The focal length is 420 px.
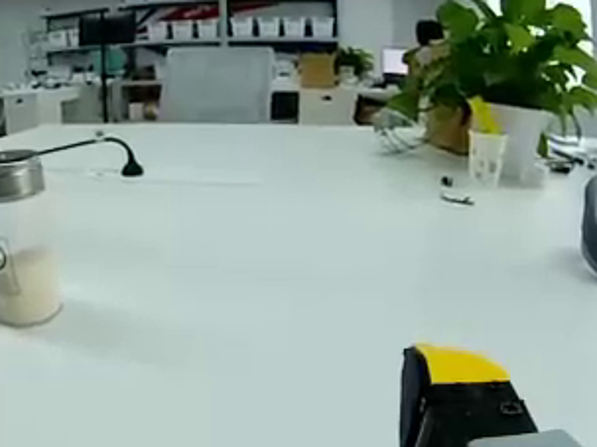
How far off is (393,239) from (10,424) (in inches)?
15.25

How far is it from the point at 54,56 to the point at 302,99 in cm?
372.3

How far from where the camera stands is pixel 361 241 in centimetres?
44.0

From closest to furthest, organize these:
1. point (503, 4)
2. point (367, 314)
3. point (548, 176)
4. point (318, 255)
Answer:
point (367, 314) → point (318, 255) → point (503, 4) → point (548, 176)

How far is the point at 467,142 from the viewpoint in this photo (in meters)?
0.854

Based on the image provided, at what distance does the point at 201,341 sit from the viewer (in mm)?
270

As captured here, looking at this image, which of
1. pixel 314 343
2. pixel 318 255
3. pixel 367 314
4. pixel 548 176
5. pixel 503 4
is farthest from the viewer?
pixel 548 176

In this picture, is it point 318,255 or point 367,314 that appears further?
point 318,255

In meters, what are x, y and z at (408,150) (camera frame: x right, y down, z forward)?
(0.251, -0.153, 0.898)

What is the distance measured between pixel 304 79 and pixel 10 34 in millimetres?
4251

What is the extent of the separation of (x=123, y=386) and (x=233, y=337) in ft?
0.277

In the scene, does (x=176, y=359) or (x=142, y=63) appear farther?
(x=142, y=63)

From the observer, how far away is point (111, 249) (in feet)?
1.256

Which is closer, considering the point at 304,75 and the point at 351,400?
the point at 351,400

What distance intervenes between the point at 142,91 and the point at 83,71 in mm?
850

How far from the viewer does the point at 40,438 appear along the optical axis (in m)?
0.165

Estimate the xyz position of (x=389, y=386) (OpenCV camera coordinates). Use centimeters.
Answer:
(6.0, 10.0, 23.9)

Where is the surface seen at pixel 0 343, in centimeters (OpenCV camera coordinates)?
(-19.5, 9.2, 22.3)

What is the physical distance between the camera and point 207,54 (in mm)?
1519

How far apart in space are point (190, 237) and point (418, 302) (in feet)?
0.792

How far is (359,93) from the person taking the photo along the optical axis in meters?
2.932

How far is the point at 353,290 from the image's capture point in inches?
13.66

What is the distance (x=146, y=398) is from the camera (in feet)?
0.694
